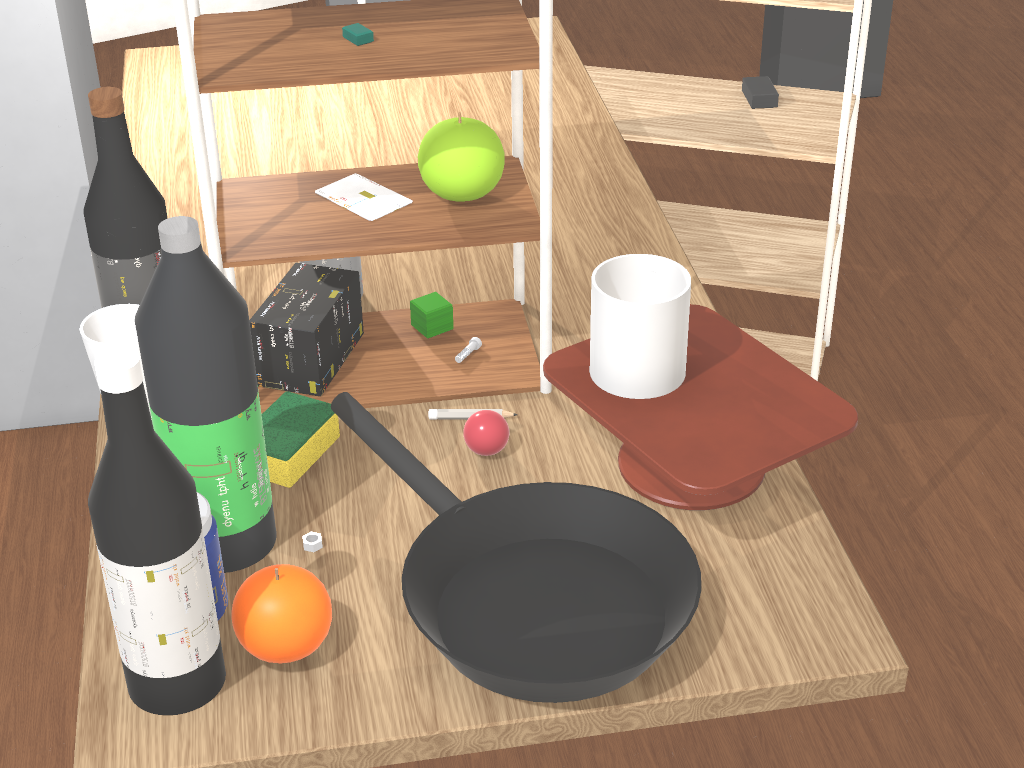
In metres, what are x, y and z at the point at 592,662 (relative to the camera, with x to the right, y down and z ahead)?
(0.063, 0.219, 1.225)

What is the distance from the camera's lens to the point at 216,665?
3.923ft

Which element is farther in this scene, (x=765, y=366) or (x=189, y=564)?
(x=765, y=366)

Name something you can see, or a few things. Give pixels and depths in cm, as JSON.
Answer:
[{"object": "cube", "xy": [431, 314], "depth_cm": 159.5}, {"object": "pan", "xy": [540, 579], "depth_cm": 130.6}]

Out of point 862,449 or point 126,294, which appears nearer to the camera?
point 126,294

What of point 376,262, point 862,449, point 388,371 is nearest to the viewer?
point 388,371

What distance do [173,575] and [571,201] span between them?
2.903ft

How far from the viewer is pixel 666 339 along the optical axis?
134.7cm

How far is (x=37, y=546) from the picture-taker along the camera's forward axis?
257.2 cm

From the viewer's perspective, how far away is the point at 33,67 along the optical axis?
246.6 centimetres

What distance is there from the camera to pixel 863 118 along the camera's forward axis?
388.1cm

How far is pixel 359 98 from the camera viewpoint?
6.940 feet

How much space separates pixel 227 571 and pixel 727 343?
0.499m

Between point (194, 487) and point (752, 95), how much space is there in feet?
5.844

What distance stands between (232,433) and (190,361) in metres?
0.080

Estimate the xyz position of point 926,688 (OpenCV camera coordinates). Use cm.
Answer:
(60.7, 44.6, 228.4)

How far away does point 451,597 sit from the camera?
1.289 m

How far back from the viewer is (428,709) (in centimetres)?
119.2
